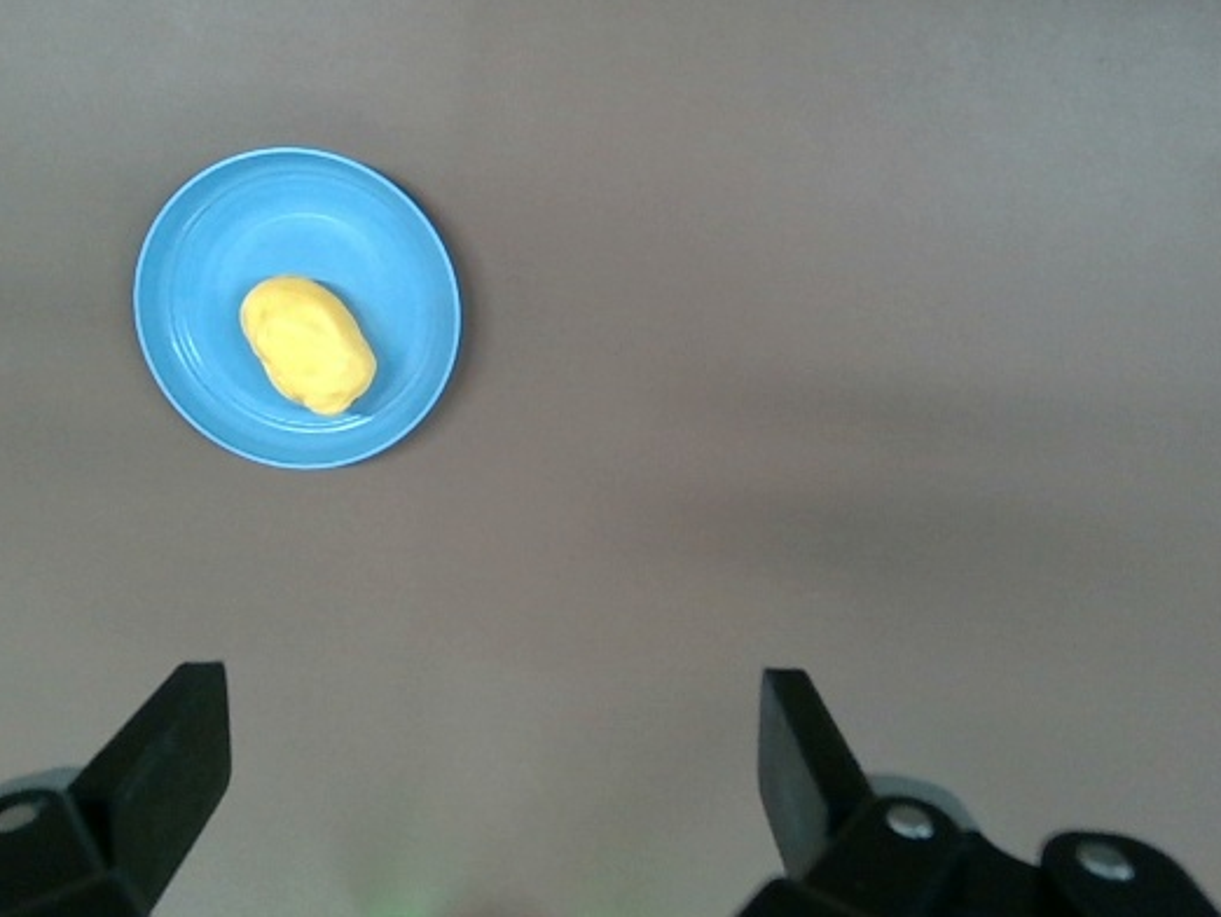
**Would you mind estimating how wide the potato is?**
About 6.0 cm.

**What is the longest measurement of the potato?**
About 8.8 cm.

